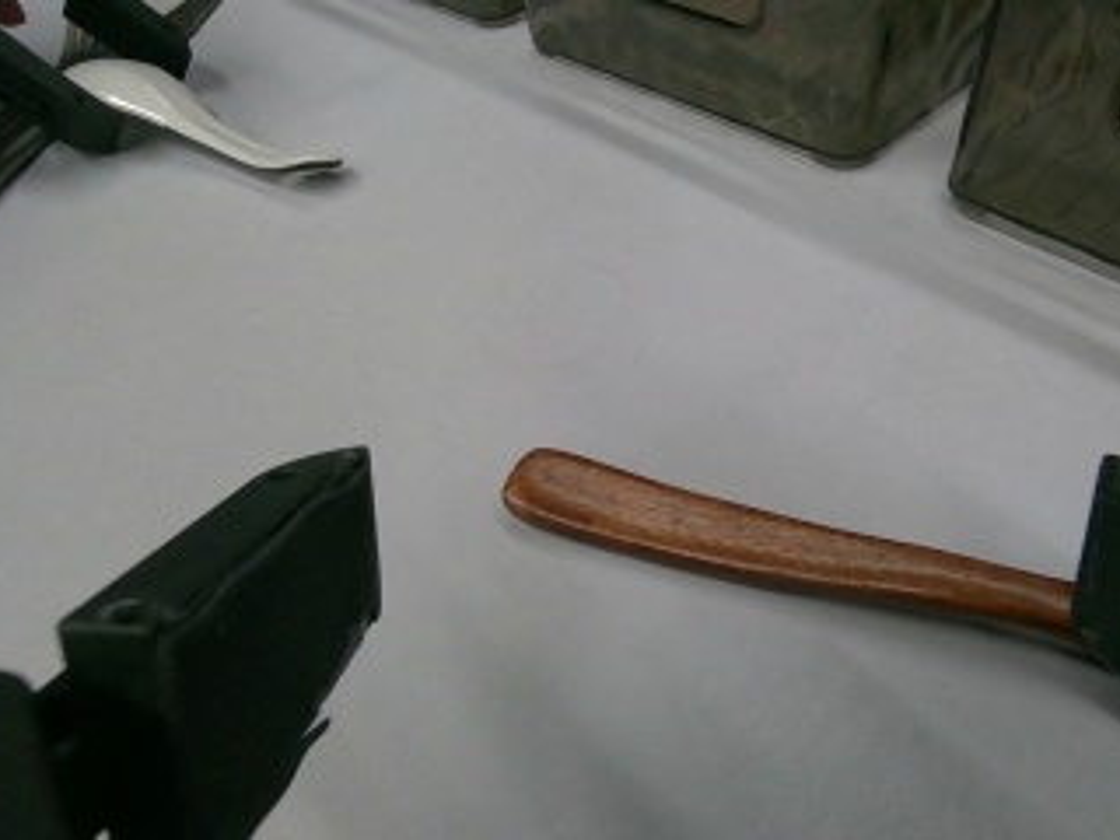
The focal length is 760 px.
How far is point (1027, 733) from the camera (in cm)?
11.6
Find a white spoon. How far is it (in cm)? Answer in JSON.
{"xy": [124, 82], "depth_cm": 26.3}
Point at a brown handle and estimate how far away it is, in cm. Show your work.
Pixel: (568, 495)
Edge pixels: (784, 586), (801, 522)
Span in the image = √((801 - 784)² + (586 - 522)²) = 66 px
True span ≈ 1.2 cm
Distance from the camera = focal length · true span / span in the image = 760 · 1.2 / 66 = 13.8 cm
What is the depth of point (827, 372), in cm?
16.8
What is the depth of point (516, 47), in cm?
29.4
